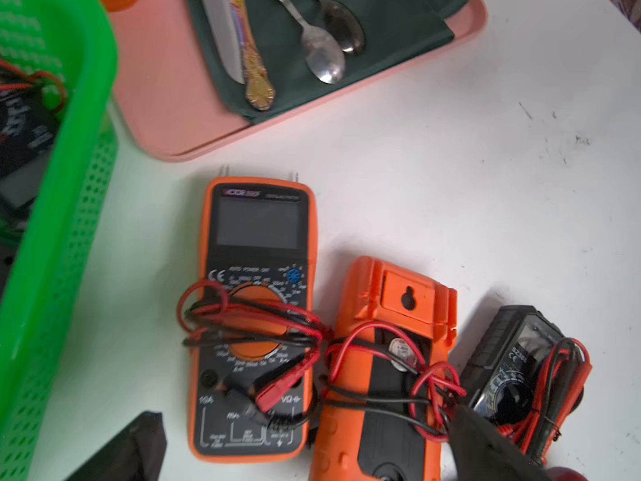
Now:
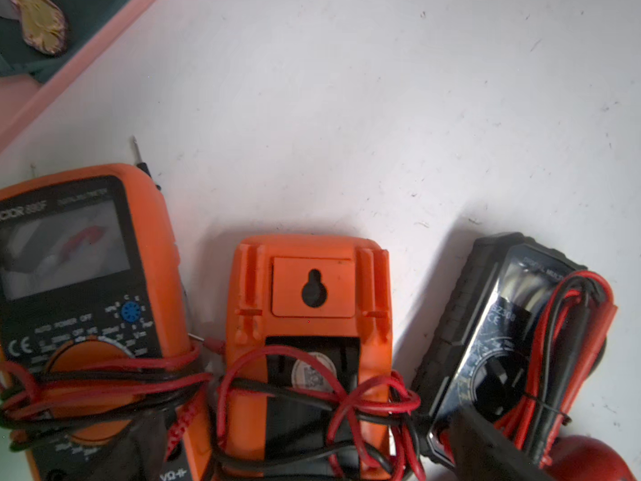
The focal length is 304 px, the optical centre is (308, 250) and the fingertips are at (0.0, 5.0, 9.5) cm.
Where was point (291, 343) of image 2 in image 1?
[393, 326]
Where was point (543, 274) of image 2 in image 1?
[545, 337]
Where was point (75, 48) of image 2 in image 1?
[277, 111]
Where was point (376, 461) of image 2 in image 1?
[440, 415]
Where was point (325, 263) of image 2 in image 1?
[416, 285]
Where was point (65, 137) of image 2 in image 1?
[250, 158]
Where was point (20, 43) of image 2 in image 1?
[242, 97]
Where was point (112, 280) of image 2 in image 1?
[287, 252]
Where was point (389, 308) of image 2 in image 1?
[454, 324]
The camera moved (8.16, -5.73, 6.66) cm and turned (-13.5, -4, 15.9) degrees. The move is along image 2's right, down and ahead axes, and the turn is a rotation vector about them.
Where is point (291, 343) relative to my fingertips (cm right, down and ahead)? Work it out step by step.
Match in image 1: (393, 326)
Lens distortion: small
Without the rotation = (393, 326) rotated by (13.5, 4, -15.9) degrees = (422, 226)
Parallax in x = 422 - 291 = 131 px
Pixels from centre = 422 - 308 = 114 px
Depth = (focal length * move right - pixels from centre * move ahead) / parallax = (304 * 8.16 - 114 * 6.66) / 131 = (2480.64 - 759.24) / 131 = 1721.4 / 131 = 13.1 cm
Right of the camera ~ -0.7 cm
Down from the camera ~ 3.8 cm
Offset = (right, down, depth) - fingertips = (-0.7, 3.8, 13.1) - (0.0, 5.0, 9.5) = (-0.7, -1.2, 3.6) cm
Would the fingertips close on that exact spot? no
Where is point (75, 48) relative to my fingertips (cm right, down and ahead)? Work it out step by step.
Match in image 1: (277, 111)
Lens distortion: small
Without the rotation = (277, 111) rotated by (13.5, 4, -15.9) degrees = (242, 29)
Parallax in x = 242 - 75 = 167 px
Pixels from centre = 242 - 308 = -66 px
Depth = (focal length * move right - pixels from centre * move ahead) / parallax = (304 * 8.16 - (-66) * 6.66) / 167 = (2480.64 - (-439.56)) / 167 = 2920.2 / 167 = 17.5 cm
Right of the camera ~ -13.4 cm
Down from the camera ~ -10.9 cm
Offset = (right, down, depth) - fingertips = (-13.4, -10.9, 17.5) - (0.0, 5.0, 9.5) = (-13.4, -15.9, 8.0) cm
Would the fingertips close on that exact spot? no
